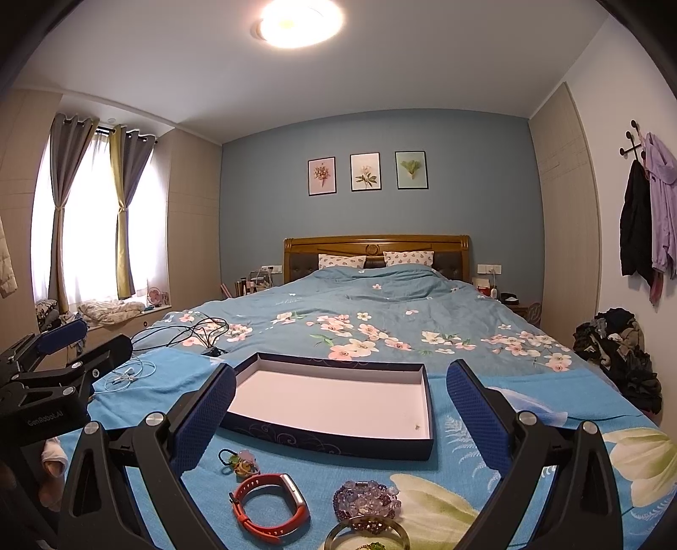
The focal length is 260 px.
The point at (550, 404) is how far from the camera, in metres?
0.26 m

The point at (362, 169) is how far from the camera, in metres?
2.35 m

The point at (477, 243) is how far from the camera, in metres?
2.17 m

